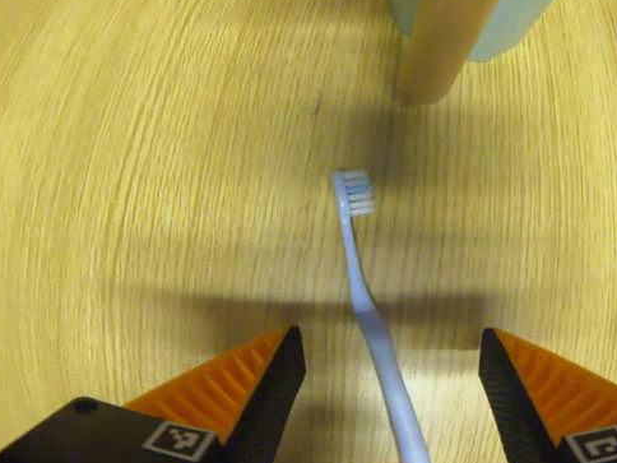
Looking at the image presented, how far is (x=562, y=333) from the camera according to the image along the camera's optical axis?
146 mm

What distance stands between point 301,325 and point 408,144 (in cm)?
9.4

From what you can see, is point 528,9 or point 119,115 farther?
point 119,115

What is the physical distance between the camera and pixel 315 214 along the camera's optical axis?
162 millimetres

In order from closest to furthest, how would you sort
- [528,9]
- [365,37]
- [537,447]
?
[537,447]
[528,9]
[365,37]

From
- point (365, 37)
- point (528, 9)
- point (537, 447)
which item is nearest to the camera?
point (537, 447)

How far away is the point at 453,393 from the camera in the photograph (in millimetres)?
150

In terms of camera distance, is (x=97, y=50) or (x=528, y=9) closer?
(x=528, y=9)

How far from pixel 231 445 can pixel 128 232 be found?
11.8cm

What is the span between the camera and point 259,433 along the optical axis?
0.326 feet

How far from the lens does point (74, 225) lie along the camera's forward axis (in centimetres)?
17.4

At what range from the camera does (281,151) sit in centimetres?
16.5

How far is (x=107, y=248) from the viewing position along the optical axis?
0.563ft

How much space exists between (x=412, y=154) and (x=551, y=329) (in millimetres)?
105

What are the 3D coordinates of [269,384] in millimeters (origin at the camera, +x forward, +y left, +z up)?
(116, 14, -53)

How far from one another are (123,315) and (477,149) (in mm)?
176

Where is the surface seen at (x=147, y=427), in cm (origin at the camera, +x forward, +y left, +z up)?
(8.2, 4.1, -5.4)

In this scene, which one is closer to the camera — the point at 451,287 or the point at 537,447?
the point at 537,447

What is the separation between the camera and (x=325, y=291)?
159 mm

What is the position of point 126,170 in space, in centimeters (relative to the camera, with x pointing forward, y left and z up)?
(17.3, 8.5, 2.8)

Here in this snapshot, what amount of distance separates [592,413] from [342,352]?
0.098 m

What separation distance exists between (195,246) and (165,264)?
0.056 feet

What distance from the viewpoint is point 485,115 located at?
0.511ft
